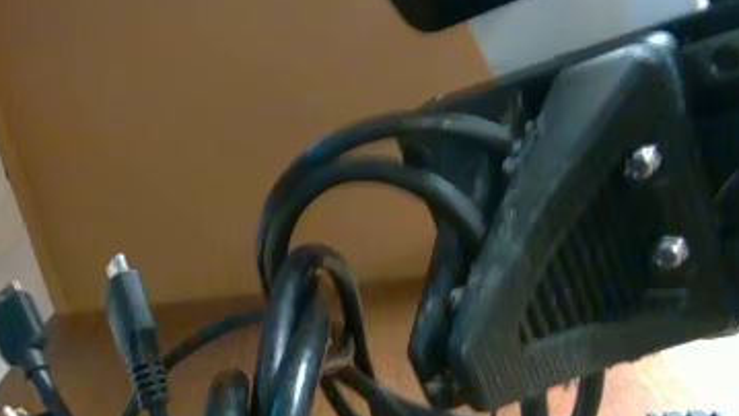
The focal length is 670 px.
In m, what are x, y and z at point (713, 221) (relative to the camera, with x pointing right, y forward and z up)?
(0.075, 0.162, -0.003)

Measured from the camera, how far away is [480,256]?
0.133m

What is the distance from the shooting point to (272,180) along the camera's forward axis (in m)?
0.932

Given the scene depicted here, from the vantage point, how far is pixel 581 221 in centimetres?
14.2

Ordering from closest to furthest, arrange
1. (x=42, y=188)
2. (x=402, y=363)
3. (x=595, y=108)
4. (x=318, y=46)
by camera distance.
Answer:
(x=595, y=108)
(x=402, y=363)
(x=318, y=46)
(x=42, y=188)

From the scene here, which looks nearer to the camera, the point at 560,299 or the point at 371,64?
the point at 560,299

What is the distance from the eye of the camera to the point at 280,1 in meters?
0.848

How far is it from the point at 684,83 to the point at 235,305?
85.7 centimetres

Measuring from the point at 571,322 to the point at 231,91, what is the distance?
79.8 cm

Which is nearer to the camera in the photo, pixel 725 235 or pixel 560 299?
pixel 560 299

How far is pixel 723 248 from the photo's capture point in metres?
0.163

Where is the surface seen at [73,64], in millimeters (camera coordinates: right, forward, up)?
(-399, 868, 195)

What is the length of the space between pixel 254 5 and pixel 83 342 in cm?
51.9

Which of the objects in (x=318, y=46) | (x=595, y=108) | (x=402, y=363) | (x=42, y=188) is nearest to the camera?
(x=595, y=108)

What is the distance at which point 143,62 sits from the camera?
870mm

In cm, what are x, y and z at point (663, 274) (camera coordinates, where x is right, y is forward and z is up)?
(6.2, 15.5, -1.5)

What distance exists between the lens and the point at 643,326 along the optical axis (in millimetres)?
152

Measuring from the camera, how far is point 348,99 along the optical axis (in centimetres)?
89.5

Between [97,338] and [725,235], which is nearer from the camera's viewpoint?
[725,235]

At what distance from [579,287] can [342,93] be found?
771 mm

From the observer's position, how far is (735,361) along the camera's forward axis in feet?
2.404

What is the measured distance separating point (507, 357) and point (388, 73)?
78.3 centimetres

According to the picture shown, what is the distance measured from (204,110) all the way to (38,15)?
9.90 inches
